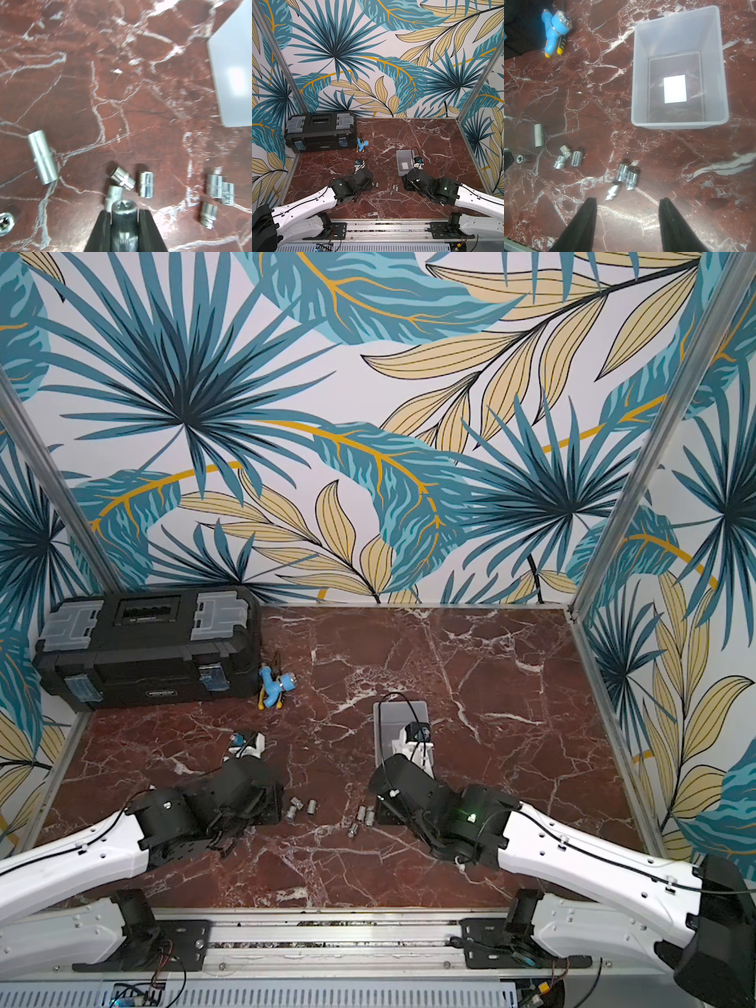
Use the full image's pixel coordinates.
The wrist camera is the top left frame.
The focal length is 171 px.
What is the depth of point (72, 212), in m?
0.176
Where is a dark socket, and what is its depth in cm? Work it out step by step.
Location: (123, 234)
Edge pixels: (110, 231), (138, 231)
Span in pixels = 138 − 110 = 28 px
Physical span ≈ 1.2 cm
Depth = focal length × physical span / span in pixels = 171 × 1.2 / 28 = 7.3 cm
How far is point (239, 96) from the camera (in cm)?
21.6
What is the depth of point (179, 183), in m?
0.215
